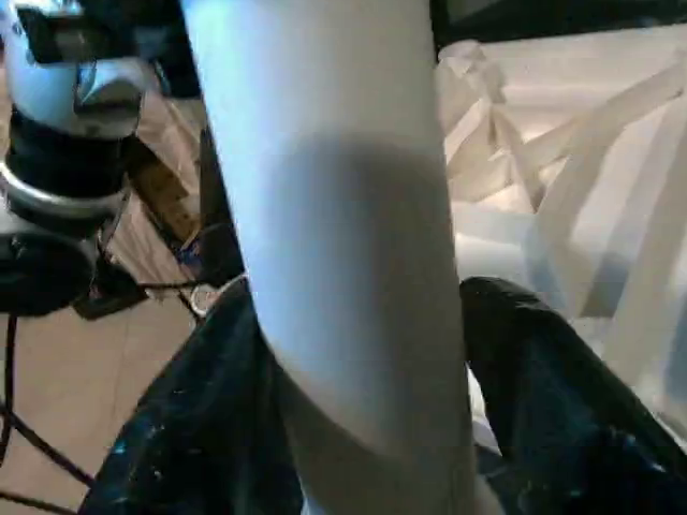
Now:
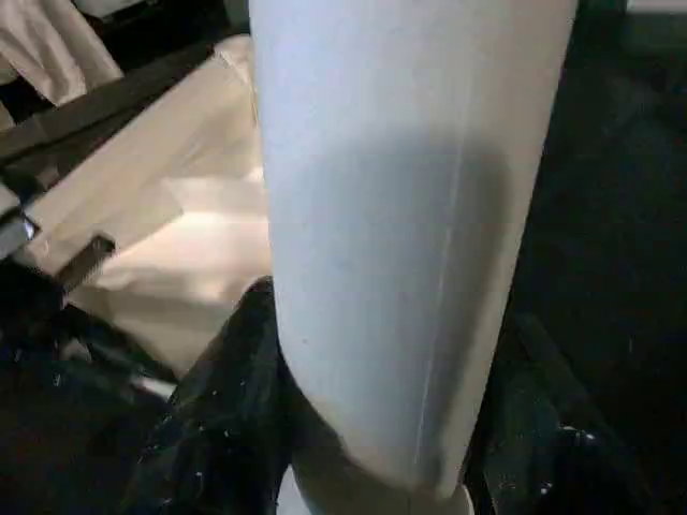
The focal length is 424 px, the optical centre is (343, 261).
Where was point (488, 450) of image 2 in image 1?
on the gripper
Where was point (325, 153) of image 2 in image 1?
moved
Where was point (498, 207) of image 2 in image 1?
on the gripper
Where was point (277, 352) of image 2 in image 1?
on the gripper
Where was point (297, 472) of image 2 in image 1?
on the gripper
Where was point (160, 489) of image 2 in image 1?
on the gripper
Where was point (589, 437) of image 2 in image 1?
on the gripper
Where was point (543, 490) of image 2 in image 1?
on the gripper
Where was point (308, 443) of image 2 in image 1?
on the gripper
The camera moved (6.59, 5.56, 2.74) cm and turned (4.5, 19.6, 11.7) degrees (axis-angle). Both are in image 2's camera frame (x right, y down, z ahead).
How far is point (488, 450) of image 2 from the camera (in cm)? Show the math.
Match in image 1: it moves with the camera, so can't triangulate
Estimated depth ≈ 7.3 cm
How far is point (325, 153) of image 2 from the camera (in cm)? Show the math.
Match in image 1: it moved, so can't triangulate
Estimated depth ≈ 4.9 cm
